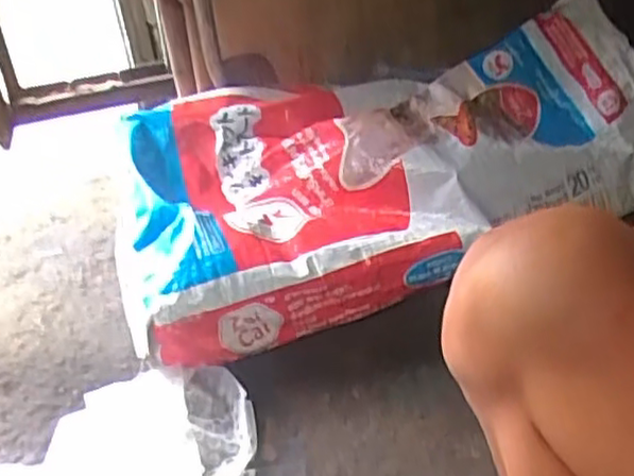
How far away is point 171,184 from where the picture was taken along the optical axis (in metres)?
1.033

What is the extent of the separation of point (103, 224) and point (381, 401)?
57.5 cm

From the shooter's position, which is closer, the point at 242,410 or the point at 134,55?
the point at 242,410

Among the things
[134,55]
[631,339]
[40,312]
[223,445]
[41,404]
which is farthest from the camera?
[134,55]

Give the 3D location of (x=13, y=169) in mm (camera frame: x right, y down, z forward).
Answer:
(-520, -116, 1338)

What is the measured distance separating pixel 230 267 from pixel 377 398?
242 mm

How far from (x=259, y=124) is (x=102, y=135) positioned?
344 millimetres

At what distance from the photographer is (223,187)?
1074 millimetres

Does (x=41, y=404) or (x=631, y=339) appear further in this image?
(x=41, y=404)

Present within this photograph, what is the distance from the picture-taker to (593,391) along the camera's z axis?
0.339 m

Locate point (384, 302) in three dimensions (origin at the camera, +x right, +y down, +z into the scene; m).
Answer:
(0.089, 0.083, 0.953)

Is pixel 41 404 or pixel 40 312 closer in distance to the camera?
pixel 41 404

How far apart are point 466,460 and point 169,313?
1.257 ft

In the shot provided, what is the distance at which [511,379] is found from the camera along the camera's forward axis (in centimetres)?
36.5

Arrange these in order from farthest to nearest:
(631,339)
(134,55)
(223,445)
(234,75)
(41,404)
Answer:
(134,55)
(234,75)
(41,404)
(223,445)
(631,339)

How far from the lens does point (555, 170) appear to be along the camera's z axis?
38.10 inches

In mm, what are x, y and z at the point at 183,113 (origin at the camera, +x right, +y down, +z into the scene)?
(-185, -174, 1071)

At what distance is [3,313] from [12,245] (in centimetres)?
16.9

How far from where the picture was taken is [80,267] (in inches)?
45.30

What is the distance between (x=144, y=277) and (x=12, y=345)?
22.4 cm

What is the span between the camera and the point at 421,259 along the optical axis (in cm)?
92.8

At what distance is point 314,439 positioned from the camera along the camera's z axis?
0.859 meters

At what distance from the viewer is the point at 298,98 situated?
1.115 meters
